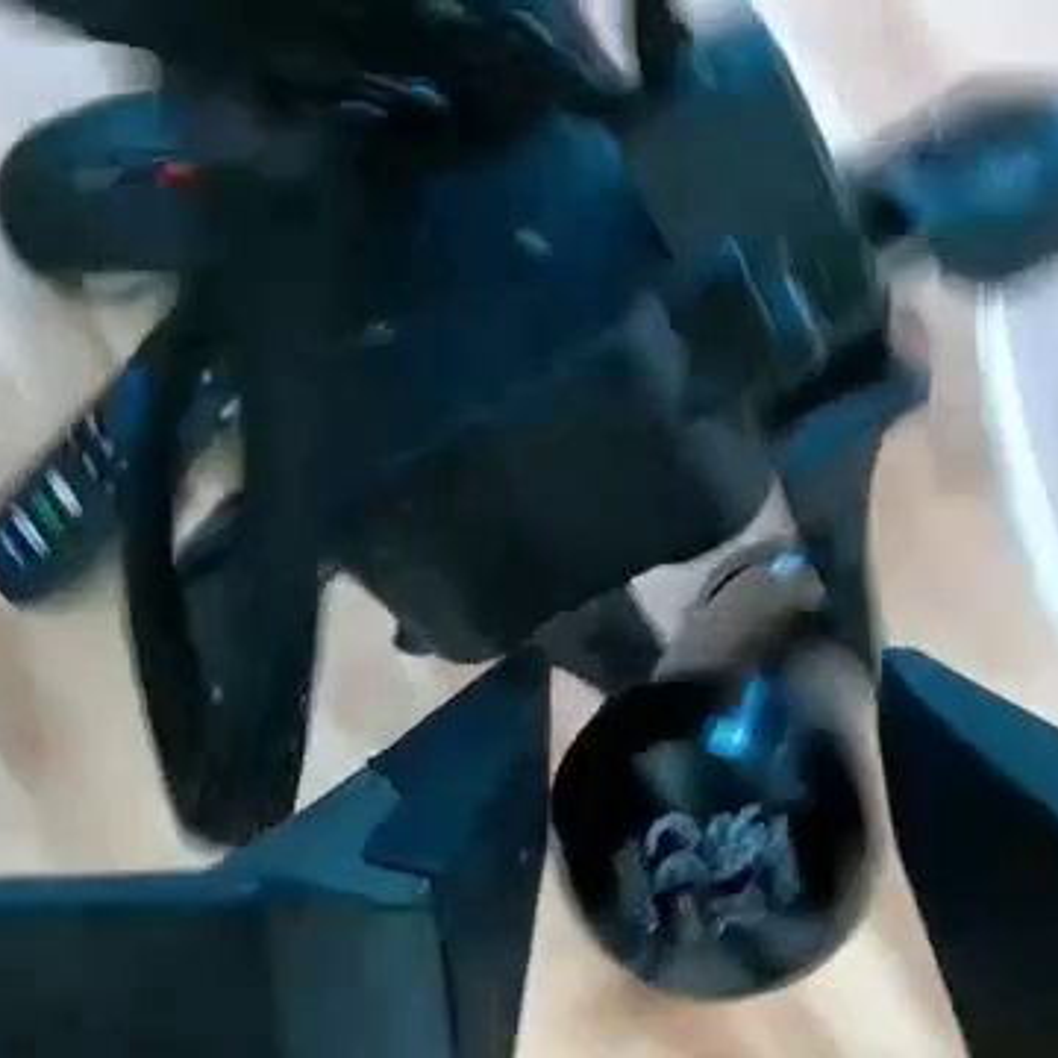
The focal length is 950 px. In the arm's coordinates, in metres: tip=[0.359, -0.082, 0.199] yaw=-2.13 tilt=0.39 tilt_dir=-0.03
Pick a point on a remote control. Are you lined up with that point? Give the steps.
Remote control: pixel (48, 527)
Spot straight below the gripper: (799, 571)
Gap right in the image ≈ -0.294 m
Gap up in the image ≈ 0.012 m
Image right, in the arm's axes = (cos(yaw), sin(yaw)) = (cos(-2.13), sin(-2.13)) = (-0.531, -0.848)
Image up, in the arm's axes = (-sin(yaw), cos(yaw)) = (0.848, -0.531)
Move = gap right × image right + gap up × image up = -0.294 × (-0.531, -0.848) + 0.012 × (0.848, -0.531) = (0.166, 0.243) m
New position = tip + move = (0.359, -0.082) + (0.166, 0.243) = (0.525, 0.161) m
Distance to move = √(0.166² + 0.243²) = 0.294 m
Lined up (within 0.02 m)? 0.294 ≥ 0.02, so no
